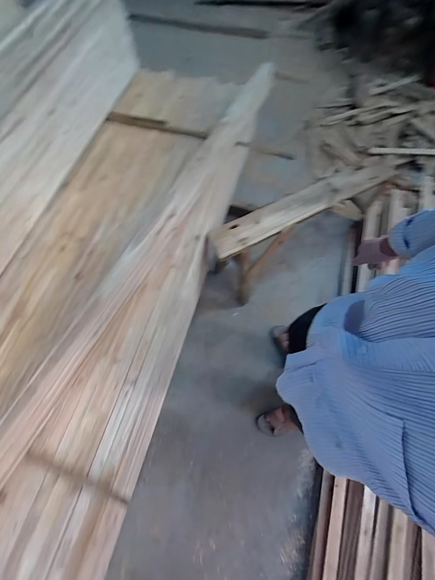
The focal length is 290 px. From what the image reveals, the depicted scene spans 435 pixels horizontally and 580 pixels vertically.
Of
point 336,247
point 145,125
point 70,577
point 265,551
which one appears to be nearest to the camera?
point 70,577

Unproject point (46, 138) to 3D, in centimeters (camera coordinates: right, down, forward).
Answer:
(-74.7, -66.0, 126.0)

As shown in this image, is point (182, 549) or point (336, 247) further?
point (336, 247)

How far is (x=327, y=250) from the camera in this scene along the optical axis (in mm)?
1740

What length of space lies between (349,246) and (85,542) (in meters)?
1.79

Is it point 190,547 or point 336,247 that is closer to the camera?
point 190,547

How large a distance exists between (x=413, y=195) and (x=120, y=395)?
187.8 cm

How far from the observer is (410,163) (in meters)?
1.81

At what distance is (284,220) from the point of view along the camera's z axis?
132.4 cm

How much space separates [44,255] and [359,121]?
7.097ft

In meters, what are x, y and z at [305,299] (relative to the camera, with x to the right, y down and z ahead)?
(0.487, 0.056, 1.611)

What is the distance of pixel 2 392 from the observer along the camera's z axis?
3.346 feet

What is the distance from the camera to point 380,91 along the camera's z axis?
6.798 feet

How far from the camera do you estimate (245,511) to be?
3.899ft

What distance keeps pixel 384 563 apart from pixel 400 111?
2501mm

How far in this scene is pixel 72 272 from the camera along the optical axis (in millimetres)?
1154

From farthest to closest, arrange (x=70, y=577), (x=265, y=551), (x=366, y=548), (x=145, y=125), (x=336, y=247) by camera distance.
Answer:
(x=336, y=247)
(x=145, y=125)
(x=265, y=551)
(x=366, y=548)
(x=70, y=577)

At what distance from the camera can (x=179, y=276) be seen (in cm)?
119.7

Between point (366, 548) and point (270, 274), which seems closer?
point (366, 548)

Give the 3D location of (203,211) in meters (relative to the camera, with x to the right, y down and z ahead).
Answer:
(-0.067, -0.389, 1.440)

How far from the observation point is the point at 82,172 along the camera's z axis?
1360 millimetres

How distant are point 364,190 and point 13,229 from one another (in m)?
1.57

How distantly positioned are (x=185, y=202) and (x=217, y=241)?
230 mm
